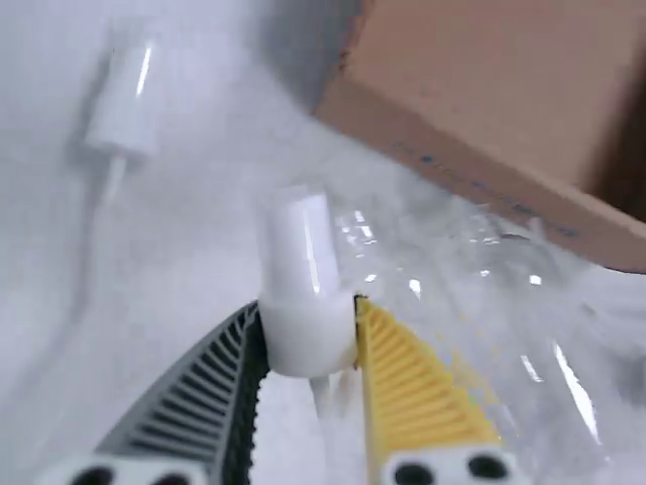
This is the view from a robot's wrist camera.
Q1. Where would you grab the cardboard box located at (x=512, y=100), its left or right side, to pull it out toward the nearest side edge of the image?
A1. right

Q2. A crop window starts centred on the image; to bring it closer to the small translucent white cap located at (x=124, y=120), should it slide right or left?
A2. left

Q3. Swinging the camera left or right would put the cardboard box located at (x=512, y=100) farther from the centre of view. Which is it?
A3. left

